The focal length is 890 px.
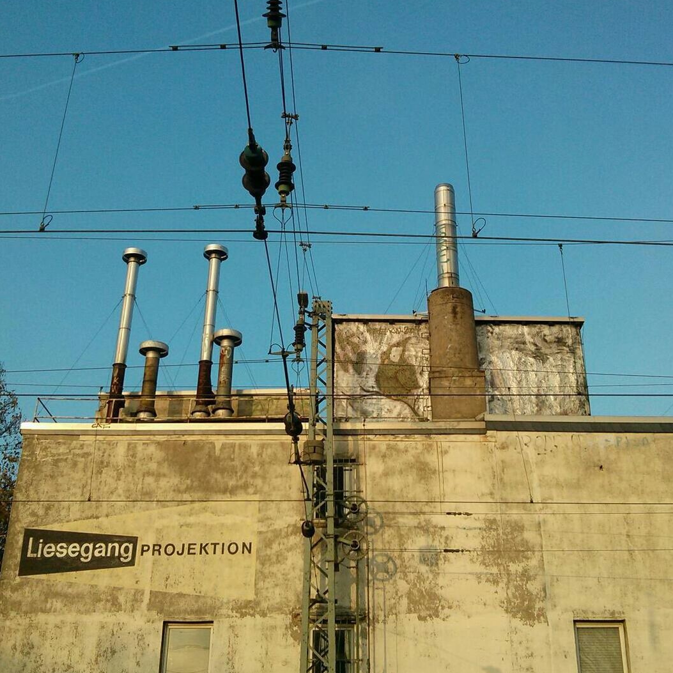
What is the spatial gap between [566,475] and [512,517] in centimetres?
162

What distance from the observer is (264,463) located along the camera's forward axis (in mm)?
19819

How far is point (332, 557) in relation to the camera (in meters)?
18.2

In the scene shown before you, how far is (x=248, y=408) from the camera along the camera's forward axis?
2649 centimetres

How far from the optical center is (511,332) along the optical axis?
2659cm

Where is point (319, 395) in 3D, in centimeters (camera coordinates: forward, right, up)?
(2002, -39, -134)

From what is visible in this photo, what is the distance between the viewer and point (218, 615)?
61.0ft

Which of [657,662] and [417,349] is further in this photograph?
[417,349]

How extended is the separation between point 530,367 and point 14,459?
1802cm

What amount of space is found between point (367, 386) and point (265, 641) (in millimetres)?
9040

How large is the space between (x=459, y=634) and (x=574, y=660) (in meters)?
2.40

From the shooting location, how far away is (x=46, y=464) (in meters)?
20.0

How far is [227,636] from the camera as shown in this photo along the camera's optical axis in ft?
60.5

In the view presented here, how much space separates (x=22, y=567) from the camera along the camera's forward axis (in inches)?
751

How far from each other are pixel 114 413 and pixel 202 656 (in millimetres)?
8001

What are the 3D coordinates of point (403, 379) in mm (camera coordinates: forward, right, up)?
(25698, 1939, -1257)

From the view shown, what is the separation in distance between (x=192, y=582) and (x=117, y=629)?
1.76 meters

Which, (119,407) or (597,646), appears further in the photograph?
(119,407)

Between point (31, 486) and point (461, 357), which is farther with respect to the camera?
point (461, 357)

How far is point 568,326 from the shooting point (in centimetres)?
2710

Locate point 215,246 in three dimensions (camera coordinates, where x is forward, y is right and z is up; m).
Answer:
(28.53, -3.89, 2.90)
